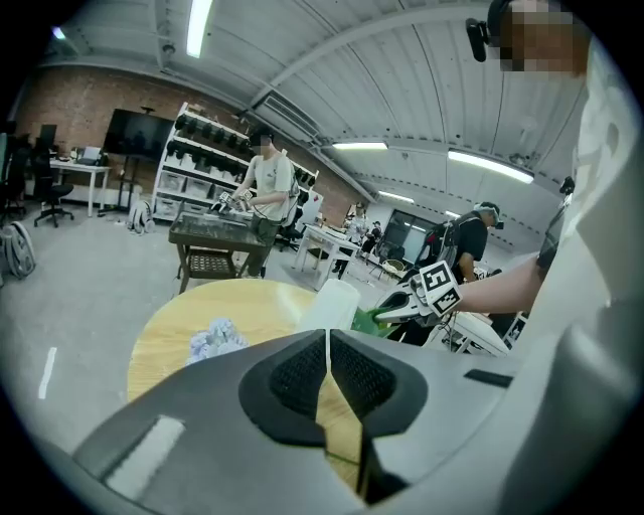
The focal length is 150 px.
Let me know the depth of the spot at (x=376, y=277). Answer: 400 centimetres
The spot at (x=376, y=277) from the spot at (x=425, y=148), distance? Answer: 314 centimetres
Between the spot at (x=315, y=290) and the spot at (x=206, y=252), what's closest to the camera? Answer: The spot at (x=206, y=252)
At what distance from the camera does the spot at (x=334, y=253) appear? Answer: 202 centimetres
